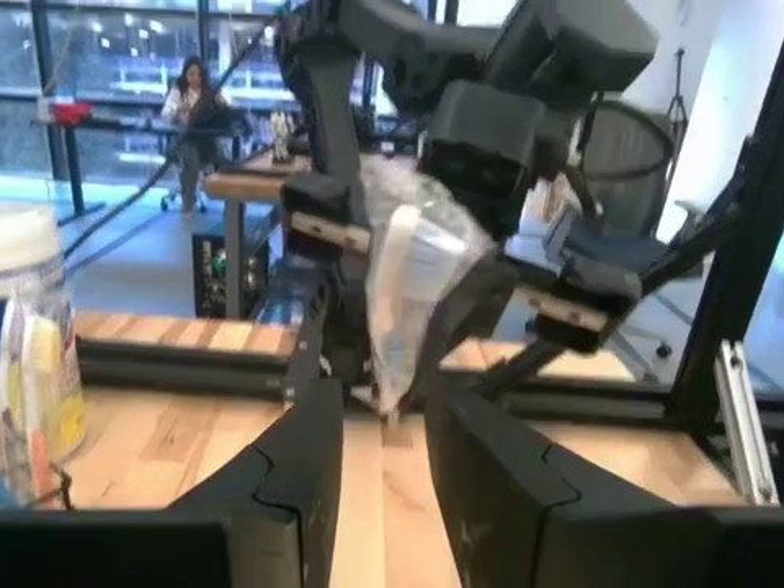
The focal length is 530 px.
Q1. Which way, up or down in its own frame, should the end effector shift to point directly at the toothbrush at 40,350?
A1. down

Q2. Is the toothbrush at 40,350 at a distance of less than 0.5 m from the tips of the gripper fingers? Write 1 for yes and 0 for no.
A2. 1

